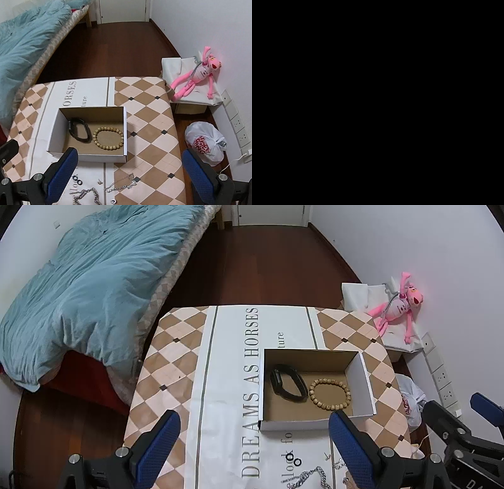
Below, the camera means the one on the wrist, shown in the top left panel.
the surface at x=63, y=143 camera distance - 32.3 cm
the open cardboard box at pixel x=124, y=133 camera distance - 27.1 cm
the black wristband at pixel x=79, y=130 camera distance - 35.2 cm
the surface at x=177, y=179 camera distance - 26.4 cm
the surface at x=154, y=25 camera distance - 189.4 cm
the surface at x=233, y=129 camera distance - 57.2 cm
